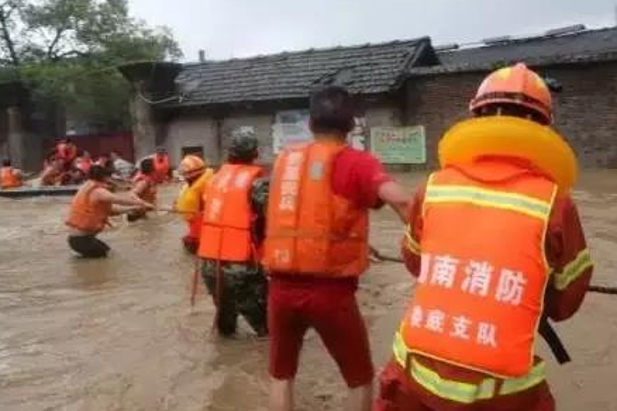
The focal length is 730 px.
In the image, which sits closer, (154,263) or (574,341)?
(574,341)

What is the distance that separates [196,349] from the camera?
5.66 m

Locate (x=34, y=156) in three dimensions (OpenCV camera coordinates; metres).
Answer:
(-10.57, -1.88, 28.02)

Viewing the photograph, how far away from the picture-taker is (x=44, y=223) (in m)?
14.4

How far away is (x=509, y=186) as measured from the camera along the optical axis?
2.14 m

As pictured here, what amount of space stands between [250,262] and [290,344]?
72.1 inches

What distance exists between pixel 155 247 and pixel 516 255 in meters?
9.21

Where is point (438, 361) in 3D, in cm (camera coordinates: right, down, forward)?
(39, 46, 219)

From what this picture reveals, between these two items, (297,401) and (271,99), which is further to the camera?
(271,99)

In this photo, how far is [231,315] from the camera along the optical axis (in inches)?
224

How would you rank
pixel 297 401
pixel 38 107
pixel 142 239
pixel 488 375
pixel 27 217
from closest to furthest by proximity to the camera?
pixel 488 375
pixel 297 401
pixel 142 239
pixel 27 217
pixel 38 107

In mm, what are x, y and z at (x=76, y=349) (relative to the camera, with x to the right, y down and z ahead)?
(-1855, 1154, 5874)

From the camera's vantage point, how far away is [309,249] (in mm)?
3393

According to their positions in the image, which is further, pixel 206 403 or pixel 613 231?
pixel 613 231

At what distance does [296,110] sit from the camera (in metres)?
19.2

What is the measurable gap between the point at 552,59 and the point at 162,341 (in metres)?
12.5

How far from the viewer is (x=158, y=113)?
70.2ft

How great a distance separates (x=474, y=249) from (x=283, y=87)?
1789 cm

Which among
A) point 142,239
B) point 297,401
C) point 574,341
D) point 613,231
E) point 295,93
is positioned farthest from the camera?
point 295,93

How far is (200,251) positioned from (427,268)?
341cm

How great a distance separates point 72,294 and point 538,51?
55.1ft

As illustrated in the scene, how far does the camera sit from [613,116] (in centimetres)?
1525

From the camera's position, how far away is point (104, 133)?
27979 mm
